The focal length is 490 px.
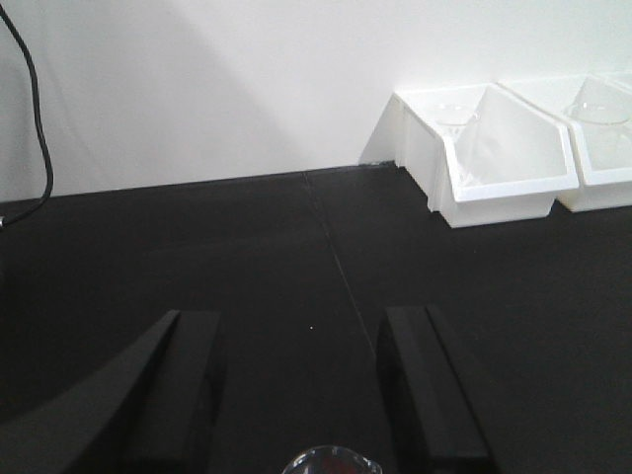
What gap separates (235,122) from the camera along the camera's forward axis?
27.79 inches

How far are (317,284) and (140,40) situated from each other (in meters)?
0.388

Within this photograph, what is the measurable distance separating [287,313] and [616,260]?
1.206 feet

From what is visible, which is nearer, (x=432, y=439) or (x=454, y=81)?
(x=432, y=439)

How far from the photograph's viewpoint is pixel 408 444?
3.37 inches

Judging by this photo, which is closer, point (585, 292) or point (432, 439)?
point (432, 439)

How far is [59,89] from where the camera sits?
644 mm

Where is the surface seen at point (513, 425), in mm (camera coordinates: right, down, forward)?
(32, 32, 75)

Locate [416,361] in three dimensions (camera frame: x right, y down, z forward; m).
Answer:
(0.021, 0.028, 0.093)

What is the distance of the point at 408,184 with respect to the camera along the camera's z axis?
709mm

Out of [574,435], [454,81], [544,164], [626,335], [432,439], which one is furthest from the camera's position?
[454,81]

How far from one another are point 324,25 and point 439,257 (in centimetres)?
34.4

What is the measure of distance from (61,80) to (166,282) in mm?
314

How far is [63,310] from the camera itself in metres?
0.508

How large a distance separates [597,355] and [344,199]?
350 mm

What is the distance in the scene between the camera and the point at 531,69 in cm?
74.3

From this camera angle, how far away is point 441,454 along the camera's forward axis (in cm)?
7.1

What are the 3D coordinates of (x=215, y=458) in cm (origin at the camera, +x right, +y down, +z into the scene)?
(-6.6, 18.1, 36.2)

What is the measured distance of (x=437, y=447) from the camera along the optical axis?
72 millimetres

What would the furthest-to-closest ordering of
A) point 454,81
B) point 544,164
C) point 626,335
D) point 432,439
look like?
point 454,81 > point 544,164 > point 626,335 > point 432,439

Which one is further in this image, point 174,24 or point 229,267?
point 174,24

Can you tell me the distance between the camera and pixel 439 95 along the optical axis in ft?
2.382

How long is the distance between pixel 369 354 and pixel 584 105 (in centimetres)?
56.2
